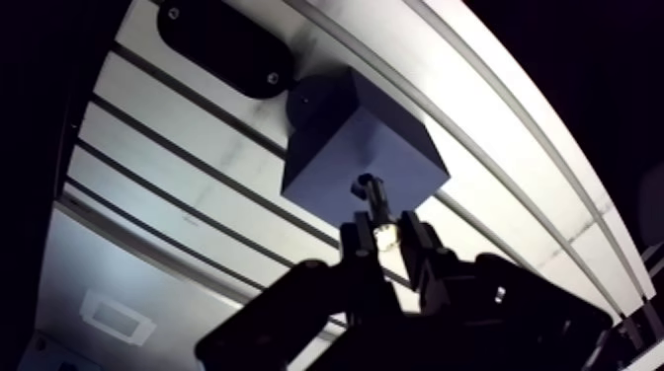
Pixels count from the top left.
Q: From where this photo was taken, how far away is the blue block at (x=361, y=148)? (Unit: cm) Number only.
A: 21.0
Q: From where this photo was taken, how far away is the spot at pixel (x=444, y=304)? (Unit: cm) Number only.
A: 10.7
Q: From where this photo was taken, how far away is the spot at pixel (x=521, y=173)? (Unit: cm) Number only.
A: 30.1
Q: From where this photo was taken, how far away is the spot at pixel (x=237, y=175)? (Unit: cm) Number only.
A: 30.5
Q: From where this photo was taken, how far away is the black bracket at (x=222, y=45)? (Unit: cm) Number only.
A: 23.0
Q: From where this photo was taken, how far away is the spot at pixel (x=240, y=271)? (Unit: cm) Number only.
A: 37.6
